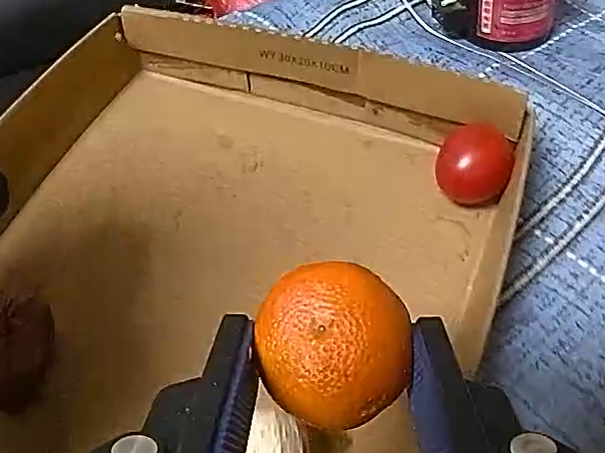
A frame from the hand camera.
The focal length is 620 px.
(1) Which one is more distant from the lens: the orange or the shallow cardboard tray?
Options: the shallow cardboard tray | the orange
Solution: the shallow cardboard tray
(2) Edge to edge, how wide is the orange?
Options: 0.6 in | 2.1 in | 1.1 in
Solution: 1.1 in
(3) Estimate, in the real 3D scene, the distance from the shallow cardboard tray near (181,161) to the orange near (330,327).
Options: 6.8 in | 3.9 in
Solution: 6.8 in
